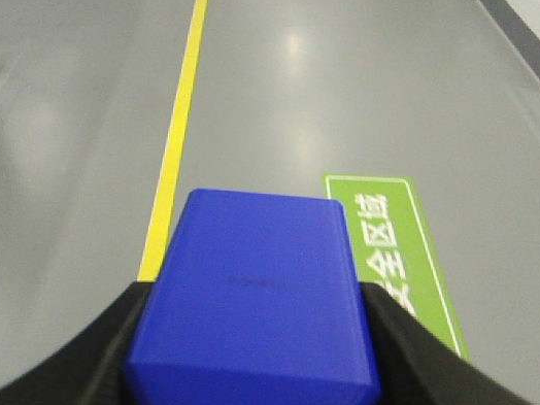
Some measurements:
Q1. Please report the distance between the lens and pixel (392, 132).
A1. Depth: 74.1 inches.

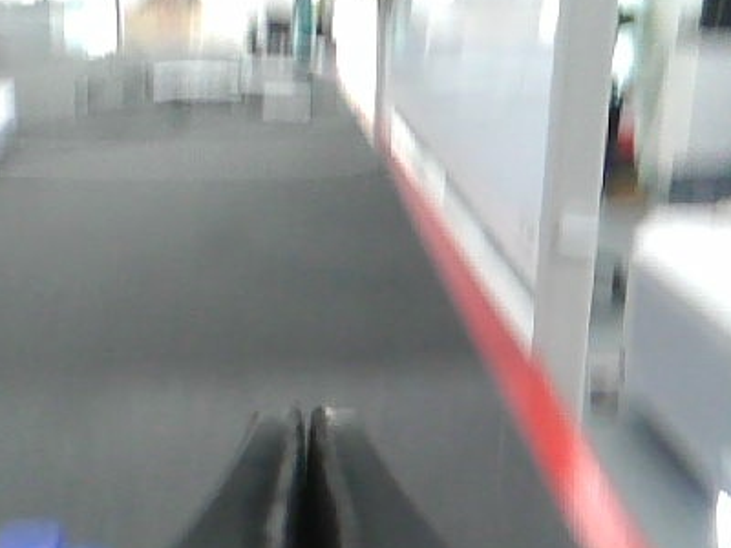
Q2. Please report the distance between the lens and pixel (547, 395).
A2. Depth: 24.3 inches.

